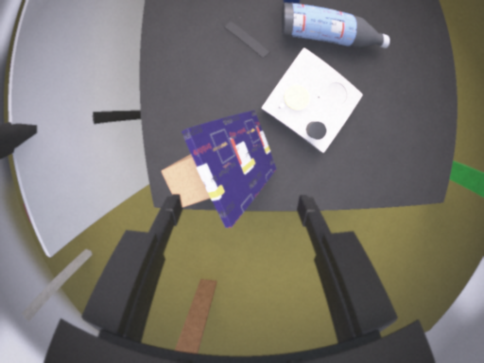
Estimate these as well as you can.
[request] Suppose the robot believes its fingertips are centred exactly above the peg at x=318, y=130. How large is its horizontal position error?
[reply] around 12.1 cm
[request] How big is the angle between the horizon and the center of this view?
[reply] around 71°
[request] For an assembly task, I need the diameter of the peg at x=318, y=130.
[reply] around 3.2 cm
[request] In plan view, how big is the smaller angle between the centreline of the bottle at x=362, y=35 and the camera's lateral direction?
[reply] around 1°
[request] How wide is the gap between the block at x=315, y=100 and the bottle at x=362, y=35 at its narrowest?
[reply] around 2.5 cm
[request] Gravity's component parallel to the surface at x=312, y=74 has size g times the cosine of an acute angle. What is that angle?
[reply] around 90°
